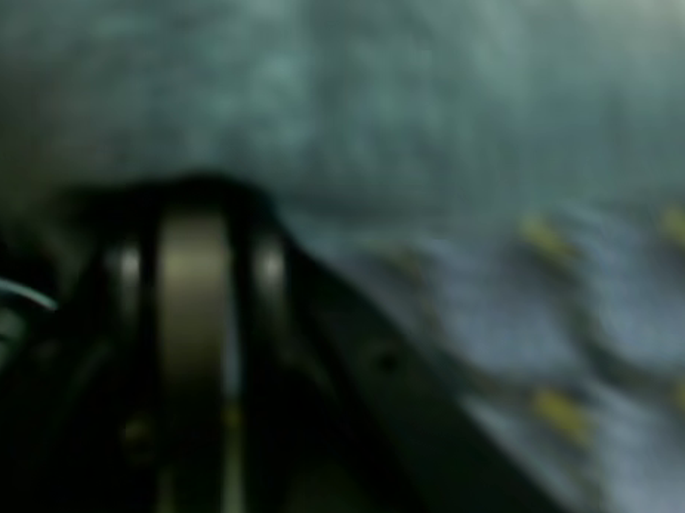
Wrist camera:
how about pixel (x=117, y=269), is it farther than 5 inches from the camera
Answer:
no
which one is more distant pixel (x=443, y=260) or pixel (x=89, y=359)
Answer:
pixel (x=443, y=260)
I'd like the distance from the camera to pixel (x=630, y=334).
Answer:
5.6 inches
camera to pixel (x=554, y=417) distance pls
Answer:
5.3 inches
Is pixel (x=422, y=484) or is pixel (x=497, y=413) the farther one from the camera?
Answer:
pixel (x=497, y=413)
